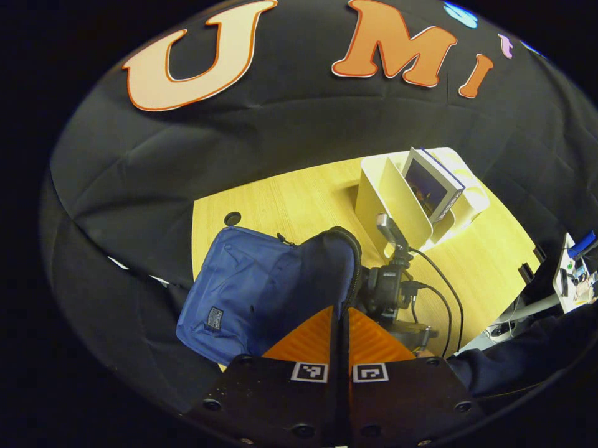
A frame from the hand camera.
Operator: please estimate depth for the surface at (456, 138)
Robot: 26.9 inches.
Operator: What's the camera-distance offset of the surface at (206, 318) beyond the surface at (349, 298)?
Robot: 6.5 inches.
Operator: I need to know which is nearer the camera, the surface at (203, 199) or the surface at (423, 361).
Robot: The surface at (423, 361).
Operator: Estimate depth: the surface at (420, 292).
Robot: 15.8 inches.
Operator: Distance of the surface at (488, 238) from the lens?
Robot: 17.7 inches.
